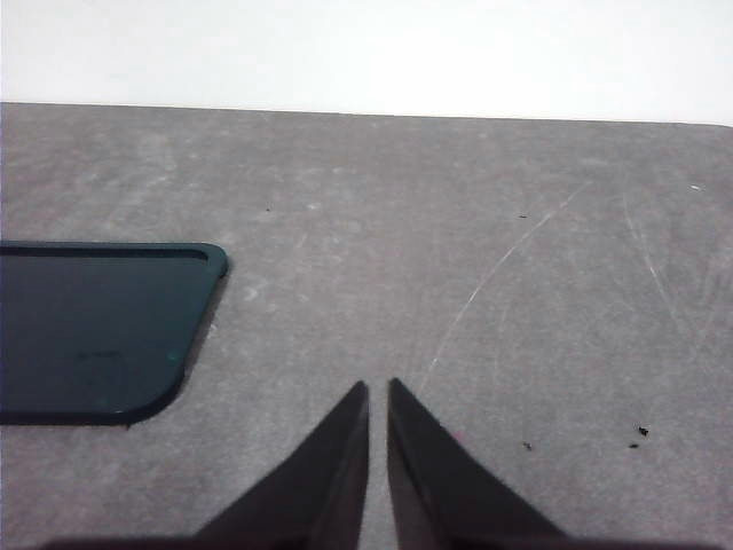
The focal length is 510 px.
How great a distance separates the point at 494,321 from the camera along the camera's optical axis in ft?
1.091

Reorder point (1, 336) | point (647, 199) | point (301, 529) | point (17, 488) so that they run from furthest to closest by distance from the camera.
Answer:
point (647, 199) > point (1, 336) > point (17, 488) > point (301, 529)

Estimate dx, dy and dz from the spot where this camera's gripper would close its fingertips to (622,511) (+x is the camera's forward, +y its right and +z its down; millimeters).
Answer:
(102, 106, 74)

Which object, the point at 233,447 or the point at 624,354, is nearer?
the point at 233,447

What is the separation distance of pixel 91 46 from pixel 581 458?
27.62 inches

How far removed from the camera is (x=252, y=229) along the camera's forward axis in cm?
41.9

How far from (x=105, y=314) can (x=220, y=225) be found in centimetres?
13.0

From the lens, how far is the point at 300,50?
2.103ft

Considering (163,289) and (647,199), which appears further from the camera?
(647,199)

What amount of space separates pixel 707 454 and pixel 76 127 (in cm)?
66.7

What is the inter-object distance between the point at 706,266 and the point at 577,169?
194mm

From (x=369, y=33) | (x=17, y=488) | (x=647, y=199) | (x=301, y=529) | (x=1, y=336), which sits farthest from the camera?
(x=369, y=33)

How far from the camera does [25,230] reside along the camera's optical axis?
40.3cm

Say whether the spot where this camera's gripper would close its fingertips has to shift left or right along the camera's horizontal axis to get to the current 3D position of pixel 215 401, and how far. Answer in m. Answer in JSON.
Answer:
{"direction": "left", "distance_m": 0.084}

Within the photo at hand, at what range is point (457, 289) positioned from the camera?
0.361 metres

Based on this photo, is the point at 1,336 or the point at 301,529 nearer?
the point at 301,529

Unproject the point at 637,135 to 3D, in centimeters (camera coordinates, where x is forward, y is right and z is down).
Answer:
(65.3, 32.9, -17.4)

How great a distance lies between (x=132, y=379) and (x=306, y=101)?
19.30 inches

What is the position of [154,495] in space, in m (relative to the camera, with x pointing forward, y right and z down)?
(0.223, -0.095, 0.096)

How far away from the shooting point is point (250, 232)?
1.369 ft

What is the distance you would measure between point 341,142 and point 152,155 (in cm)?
20.3

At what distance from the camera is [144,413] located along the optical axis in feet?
0.847

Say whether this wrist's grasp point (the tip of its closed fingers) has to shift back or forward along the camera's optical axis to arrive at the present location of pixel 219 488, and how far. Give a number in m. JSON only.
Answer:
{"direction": "forward", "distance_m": 0.104}

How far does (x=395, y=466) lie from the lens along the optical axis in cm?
10.8

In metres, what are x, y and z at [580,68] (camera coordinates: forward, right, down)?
(0.647, 0.255, -0.256)

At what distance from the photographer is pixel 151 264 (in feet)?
1.203

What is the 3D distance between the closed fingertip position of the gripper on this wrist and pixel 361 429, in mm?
24
